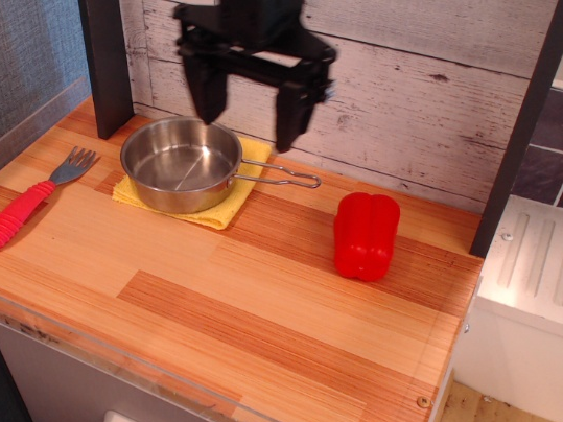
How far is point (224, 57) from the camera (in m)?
0.367
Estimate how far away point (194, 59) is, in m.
0.367
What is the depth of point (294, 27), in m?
0.350
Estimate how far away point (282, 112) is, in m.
0.357
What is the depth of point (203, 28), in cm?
35.5
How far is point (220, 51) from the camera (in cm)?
37.0
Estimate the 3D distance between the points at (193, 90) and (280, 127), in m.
0.061
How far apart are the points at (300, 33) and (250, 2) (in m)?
0.036
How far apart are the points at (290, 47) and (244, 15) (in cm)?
2.9
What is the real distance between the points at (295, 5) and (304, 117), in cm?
6.4
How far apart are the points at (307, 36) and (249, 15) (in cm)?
3.6
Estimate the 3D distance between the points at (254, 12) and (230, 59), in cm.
4.3
